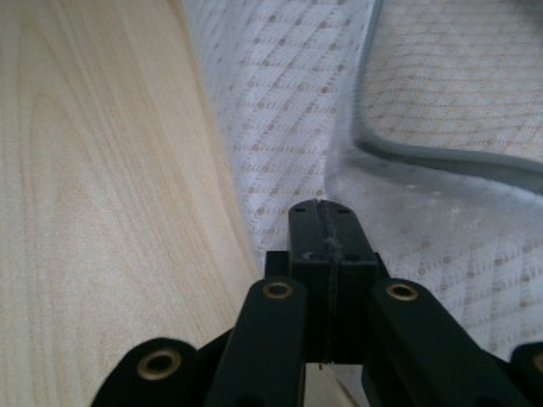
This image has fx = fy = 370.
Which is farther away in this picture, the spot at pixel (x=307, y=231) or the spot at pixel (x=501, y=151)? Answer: The spot at pixel (x=501, y=151)
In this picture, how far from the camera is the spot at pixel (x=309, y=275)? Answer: 7.5 cm
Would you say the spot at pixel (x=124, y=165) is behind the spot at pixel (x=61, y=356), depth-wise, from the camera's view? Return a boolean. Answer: True
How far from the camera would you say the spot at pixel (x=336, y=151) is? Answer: 12.6 cm
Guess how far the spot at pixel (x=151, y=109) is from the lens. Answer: 13.7 cm
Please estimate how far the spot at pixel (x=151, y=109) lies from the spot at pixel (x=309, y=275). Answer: 9.5 cm
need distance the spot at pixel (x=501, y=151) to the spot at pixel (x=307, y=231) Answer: 7.1 cm
